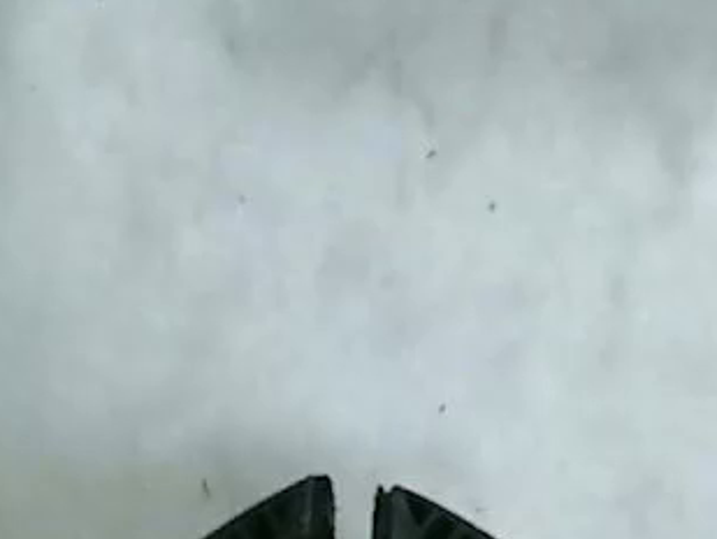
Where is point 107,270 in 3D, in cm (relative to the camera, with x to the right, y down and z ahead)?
(-3.4, 0.0, 14.5)

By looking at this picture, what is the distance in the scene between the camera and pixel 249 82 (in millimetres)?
149

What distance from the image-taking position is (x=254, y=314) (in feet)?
0.466

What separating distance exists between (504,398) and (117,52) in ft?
0.236

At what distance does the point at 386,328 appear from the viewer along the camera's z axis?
0.459ft

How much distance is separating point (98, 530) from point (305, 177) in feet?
0.179

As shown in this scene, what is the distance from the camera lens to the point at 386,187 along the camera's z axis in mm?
144

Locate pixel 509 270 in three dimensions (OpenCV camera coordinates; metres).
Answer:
(0.020, 0.000, 0.140)

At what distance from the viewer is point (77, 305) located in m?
0.145

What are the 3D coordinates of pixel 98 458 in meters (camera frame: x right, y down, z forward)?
(-0.034, 0.025, 0.140)

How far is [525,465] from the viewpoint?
5.28 inches

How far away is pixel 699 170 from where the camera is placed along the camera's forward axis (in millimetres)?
141

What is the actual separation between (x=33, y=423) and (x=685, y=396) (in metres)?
0.087

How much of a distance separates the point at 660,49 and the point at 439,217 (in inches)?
1.49

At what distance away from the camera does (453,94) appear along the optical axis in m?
0.146

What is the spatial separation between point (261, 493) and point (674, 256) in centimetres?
6.4

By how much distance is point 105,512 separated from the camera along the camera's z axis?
13.8cm

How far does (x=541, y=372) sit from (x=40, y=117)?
0.254 ft
